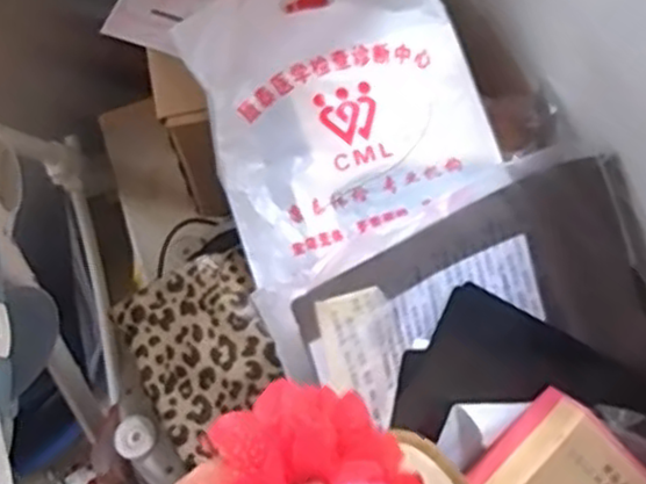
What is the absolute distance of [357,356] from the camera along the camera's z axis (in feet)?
2.75

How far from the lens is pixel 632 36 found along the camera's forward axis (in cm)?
97.7

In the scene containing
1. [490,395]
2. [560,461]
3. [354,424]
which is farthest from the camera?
[490,395]

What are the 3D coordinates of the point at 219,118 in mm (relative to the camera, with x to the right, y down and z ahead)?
(-118, -142, 909)

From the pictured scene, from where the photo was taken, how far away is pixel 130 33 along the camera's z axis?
995mm

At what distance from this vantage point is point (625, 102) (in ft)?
3.26

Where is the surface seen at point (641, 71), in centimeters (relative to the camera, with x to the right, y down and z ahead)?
(40.1, -21.4, 97.7)

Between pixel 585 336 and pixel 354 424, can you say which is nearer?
pixel 354 424

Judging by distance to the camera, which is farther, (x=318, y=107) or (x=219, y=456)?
(x=318, y=107)

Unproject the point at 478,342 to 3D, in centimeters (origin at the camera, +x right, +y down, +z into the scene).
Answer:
(17.8, 11.4, 92.9)

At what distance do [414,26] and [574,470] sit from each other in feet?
1.75

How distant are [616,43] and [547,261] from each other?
299 mm

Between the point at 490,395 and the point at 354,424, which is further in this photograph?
the point at 490,395

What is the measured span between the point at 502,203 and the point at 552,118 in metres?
0.15

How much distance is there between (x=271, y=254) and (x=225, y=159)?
120 millimetres

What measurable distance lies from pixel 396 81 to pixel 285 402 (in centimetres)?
58.7

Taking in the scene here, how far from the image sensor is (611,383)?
0.97 m

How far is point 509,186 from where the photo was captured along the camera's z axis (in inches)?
35.97

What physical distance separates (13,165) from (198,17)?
0.27m

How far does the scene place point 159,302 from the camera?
0.91 m

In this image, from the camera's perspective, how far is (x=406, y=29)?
3.103 feet

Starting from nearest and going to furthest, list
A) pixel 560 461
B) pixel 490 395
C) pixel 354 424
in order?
pixel 354 424 → pixel 560 461 → pixel 490 395

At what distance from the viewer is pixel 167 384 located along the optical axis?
892mm
